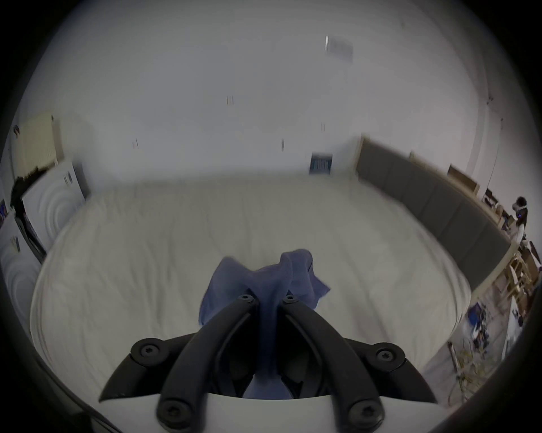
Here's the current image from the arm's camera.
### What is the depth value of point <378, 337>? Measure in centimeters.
~27.6 centimeters

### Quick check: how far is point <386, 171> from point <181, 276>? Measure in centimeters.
~113.5 centimeters

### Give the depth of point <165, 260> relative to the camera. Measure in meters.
~0.409 meters

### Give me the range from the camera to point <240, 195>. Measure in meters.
~0.758 meters

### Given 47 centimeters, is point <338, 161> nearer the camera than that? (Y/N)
N

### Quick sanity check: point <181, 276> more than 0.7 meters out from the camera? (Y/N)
N

